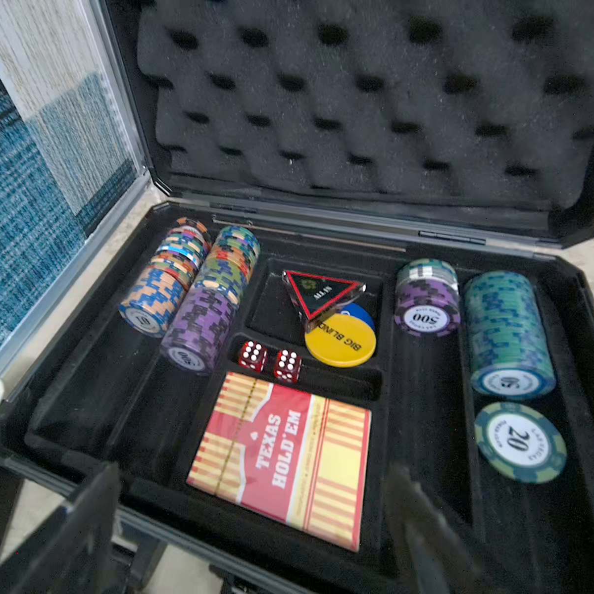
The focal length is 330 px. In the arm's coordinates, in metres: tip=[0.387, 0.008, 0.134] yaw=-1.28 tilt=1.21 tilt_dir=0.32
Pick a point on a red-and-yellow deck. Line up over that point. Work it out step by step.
Red-and-yellow deck: pixel (286, 462)
Going straight down, the gripper lands at: (267, 528)
Offset right in the image ≈ 0.011 m
Offset up in the image ≈ 0.030 m
Image right, in the arm's axes = (cos(yaw), sin(yaw)) = (cos(-1.28), sin(-1.28)) = (0.287, -0.958)
Image up, in the arm's axes = (-sin(yaw), cos(yaw)) = (0.958, 0.287)
Move = offset right × image right + offset up × image up = 0.011 × (0.287, -0.958) + 0.030 × (0.958, 0.287) = (0.032, -0.002) m
Target = tip + move = (0.387, 0.008) + (0.032, -0.002) = (0.419, 0.006) m
Length of the move = √(0.032² + (-0.002)²) = 0.032 m
Lined up before the move (within 0.02 m)? 0.032 ≥ 0.02, so no
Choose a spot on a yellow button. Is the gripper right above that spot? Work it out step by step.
Yellow button: pixel (340, 339)
Going straight down, the gripper lands at: (267, 528)
Offset right in the image ≈ 0.051 m
Offset up in the image ≈ 0.101 m
Image right, in the arm's axes = (cos(yaw), sin(yaw)) = (cos(-1.28), sin(-1.28)) = (0.287, -0.958)
Image up, in the arm's axes = (-sin(yaw), cos(yaw)) = (0.958, 0.287)
Move = offset right × image right + offset up × image up = 0.051 × (0.287, -0.958) + 0.101 × (0.958, 0.287) = (0.111, -0.020) m
Target = tip + move = (0.387, 0.008) + (0.111, -0.020) = (0.498, -0.012) m
Length of the move = √(0.111² + (-0.020)²) = 0.113 m
Lined up (within 0.02 m)? 0.113 ≥ 0.02, so no
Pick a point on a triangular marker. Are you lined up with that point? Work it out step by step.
Triangular marker: pixel (321, 293)
Going straight down, the gripper lands at: (267, 528)
Offset right in the image ≈ 0.044 m
Offset up in the image ≈ 0.139 m
Image right, in the arm's axes = (cos(yaw), sin(yaw)) = (cos(-1.28), sin(-1.28)) = (0.287, -0.958)
Image up, in the arm's axes = (-sin(yaw), cos(yaw)) = (0.958, 0.287)
Move = offset right × image right + offset up × image up = 0.044 × (0.287, -0.958) + 0.139 × (0.958, 0.287) = (0.146, -0.002) m
Target = tip + move = (0.387, 0.008) + (0.146, -0.002) = (0.533, 0.006) m
Length of the move = √(0.146² + (-0.002)²) = 0.146 m
Lined up (within 0.02 m)? 0.146 ≥ 0.02, so no
